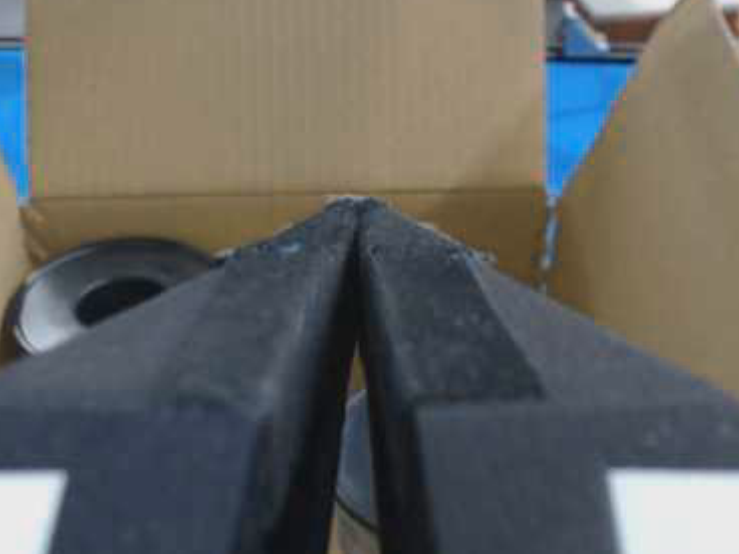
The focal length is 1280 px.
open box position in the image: (284, 57)
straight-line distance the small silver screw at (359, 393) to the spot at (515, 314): small silver screw not visible
